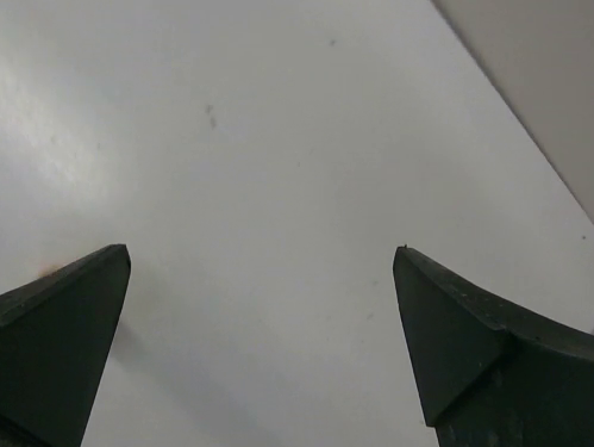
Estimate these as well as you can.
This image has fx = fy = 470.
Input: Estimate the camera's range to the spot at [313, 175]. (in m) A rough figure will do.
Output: 0.52 m
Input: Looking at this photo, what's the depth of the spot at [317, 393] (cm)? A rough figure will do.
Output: 52 cm
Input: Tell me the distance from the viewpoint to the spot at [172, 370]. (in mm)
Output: 465 mm
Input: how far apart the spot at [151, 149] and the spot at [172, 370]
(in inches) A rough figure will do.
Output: 9 in
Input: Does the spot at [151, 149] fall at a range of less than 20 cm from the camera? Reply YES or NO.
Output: NO
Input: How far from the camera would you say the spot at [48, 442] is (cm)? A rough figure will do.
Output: 10 cm
